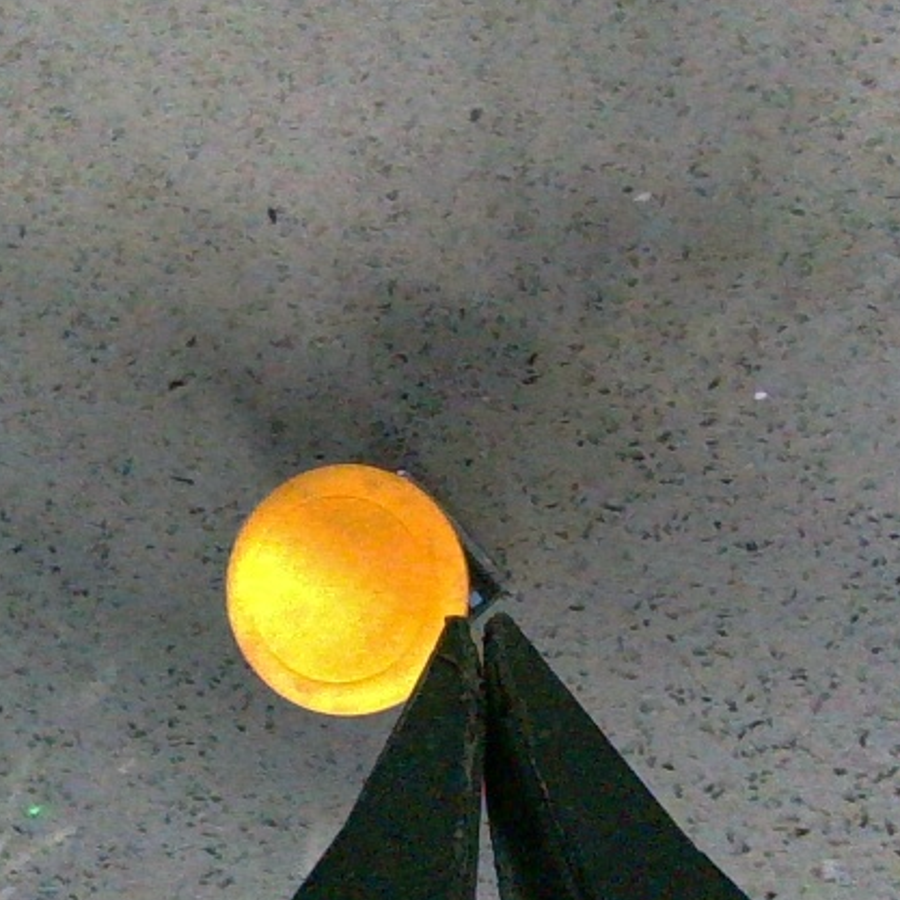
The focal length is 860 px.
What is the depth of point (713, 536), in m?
0.193
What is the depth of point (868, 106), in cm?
19.9
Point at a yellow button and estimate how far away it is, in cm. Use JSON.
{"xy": [346, 566], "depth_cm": 12.9}
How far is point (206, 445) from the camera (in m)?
0.217
